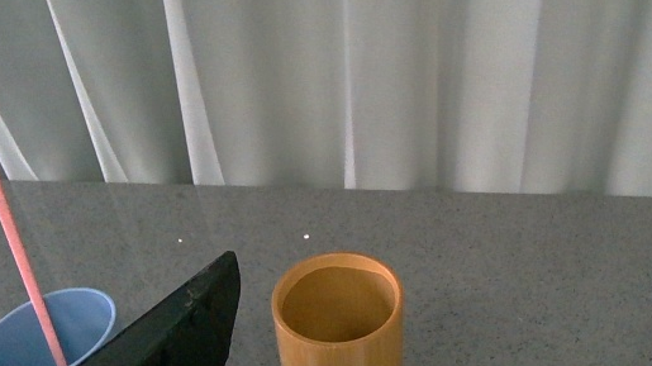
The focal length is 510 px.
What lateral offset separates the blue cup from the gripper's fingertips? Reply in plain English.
For the fingers to line up with the blue cup, the hand should shift 23.1 cm to the left.
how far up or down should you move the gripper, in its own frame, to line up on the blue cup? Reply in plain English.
To bring the jaws onto the blue cup vertically in the wrist view, the gripper should travel 20.6 cm down.
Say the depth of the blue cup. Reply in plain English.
Judging by eye, the blue cup is 35.6 cm from the camera.
